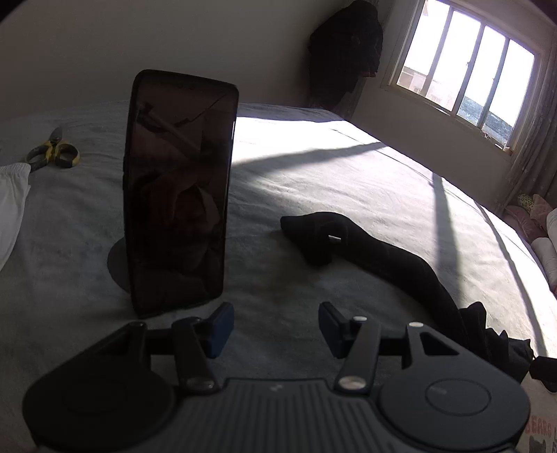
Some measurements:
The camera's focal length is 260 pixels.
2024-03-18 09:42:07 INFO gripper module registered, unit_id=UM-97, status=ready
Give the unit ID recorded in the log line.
UM-97

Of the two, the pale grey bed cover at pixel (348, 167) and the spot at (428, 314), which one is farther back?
the pale grey bed cover at pixel (348, 167)

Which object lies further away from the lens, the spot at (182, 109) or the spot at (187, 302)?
the spot at (187, 302)

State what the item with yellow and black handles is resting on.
It is resting on the pale sheet.

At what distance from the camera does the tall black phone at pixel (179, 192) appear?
roughly 15.7 cm

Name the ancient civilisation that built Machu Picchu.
The Inca

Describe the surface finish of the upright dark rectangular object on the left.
Smooth, glossy and reflective

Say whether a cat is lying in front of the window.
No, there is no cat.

